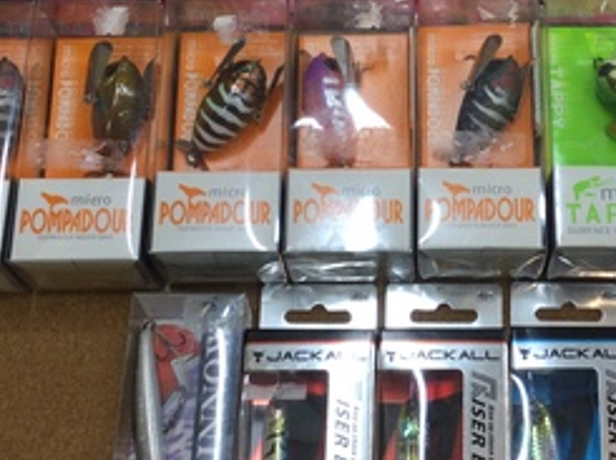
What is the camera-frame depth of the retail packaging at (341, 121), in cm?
50.9
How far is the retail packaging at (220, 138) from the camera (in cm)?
49.8
